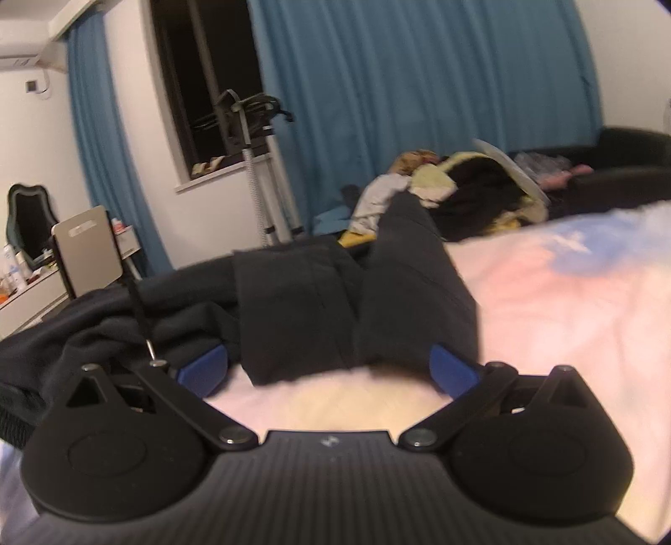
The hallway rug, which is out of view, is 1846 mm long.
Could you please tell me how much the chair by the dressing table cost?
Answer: I'm afraid the photo can't show what the chair cost.
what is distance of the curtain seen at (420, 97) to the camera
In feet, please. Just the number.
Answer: 3.9
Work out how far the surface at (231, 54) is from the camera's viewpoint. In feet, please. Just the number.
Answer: 4.3
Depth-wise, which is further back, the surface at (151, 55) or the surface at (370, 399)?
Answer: surface at (151, 55)
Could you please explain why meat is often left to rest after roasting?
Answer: Resting lets the juices settle back through the meat, so it stays moister when it's carved.
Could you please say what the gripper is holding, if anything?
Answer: Nothing; it appears to be empty.
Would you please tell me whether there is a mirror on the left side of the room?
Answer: Yes, there is a dark-framed mirror on the left side.
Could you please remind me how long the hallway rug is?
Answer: The hallway rug is 1846 mm long.
